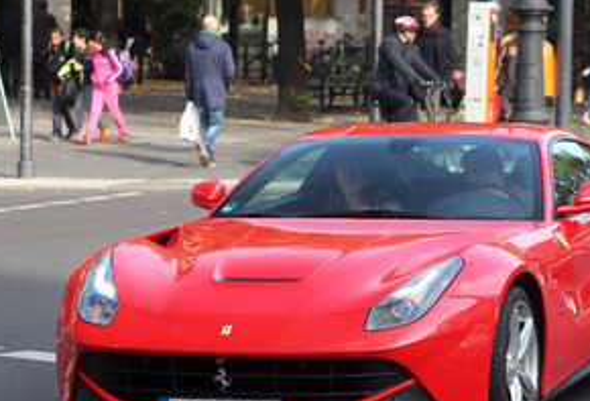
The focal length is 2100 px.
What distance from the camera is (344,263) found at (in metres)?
8.21

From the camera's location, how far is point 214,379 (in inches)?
313

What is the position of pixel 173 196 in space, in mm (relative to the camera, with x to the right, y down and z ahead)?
(-1278, -43, 22139)

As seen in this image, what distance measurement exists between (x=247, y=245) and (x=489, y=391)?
1.18 metres

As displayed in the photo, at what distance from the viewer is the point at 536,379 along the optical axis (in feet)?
28.3

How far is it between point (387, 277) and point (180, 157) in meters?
19.0

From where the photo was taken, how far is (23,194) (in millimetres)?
22338

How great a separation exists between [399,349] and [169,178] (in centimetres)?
1634

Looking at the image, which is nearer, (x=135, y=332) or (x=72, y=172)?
(x=135, y=332)

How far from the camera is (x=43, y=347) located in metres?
11.3

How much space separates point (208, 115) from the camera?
2553 cm

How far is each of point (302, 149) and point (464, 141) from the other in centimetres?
75

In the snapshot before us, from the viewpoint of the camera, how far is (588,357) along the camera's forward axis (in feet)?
30.9

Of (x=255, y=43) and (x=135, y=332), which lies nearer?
(x=135, y=332)

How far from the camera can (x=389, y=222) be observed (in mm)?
8982

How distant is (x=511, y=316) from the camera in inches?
328

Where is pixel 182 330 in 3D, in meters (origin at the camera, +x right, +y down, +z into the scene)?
(-0.43, 0.49, 7.96)

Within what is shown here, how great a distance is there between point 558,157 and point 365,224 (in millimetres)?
1346

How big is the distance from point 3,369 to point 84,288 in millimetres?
2265

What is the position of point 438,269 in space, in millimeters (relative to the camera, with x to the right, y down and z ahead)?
(561, 270, 8188)

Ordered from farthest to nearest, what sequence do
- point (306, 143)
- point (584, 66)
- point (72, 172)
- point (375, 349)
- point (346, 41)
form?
point (346, 41) > point (584, 66) > point (72, 172) > point (306, 143) > point (375, 349)

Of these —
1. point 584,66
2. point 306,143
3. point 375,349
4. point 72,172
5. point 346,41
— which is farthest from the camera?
point 346,41

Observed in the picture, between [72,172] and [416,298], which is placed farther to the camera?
[72,172]
